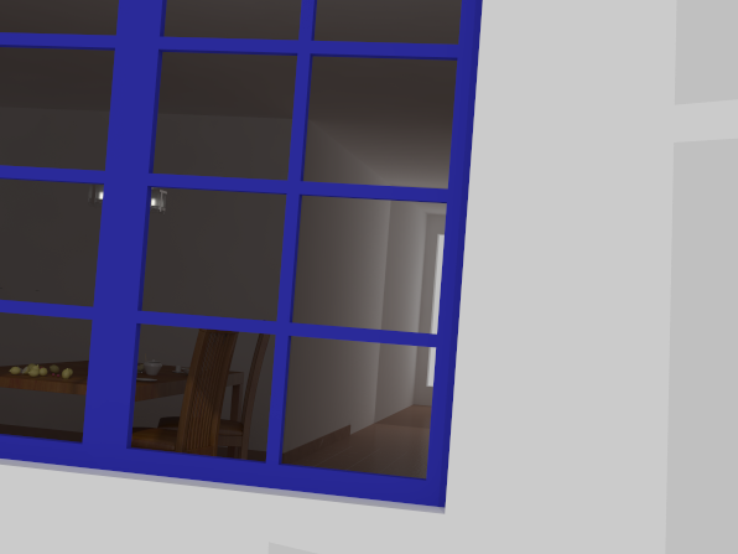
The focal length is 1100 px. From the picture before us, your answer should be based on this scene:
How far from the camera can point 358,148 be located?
9.10 m

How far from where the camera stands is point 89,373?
2681 mm

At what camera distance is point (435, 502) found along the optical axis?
2.52m

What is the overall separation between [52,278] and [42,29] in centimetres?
286

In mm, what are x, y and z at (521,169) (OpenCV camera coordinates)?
(338, -238, 2434)

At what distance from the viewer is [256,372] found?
5.74 meters

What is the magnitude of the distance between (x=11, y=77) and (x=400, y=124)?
8.72 feet

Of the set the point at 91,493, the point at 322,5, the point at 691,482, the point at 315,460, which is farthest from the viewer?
the point at 315,460

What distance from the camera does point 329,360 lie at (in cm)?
915

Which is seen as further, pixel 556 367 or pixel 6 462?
pixel 6 462

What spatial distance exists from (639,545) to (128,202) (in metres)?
1.43

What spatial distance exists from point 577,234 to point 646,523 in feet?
2.09

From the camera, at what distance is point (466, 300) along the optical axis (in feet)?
8.01

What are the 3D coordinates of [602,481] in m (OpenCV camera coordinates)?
(0.50, 0.44, 2.37)

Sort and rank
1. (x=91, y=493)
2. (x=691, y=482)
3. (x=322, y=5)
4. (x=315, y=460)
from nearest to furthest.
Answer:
(x=691, y=482) < (x=91, y=493) < (x=322, y=5) < (x=315, y=460)

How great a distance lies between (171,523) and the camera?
254 cm

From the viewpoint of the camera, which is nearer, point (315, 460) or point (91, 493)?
point (91, 493)

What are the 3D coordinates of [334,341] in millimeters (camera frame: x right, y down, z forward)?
(-289, 546, 9292)

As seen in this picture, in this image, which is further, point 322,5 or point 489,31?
point 322,5

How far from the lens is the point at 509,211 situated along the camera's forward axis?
7.99ft

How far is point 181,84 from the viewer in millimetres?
6978

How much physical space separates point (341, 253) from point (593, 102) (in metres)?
6.93

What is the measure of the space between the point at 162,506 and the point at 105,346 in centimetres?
42
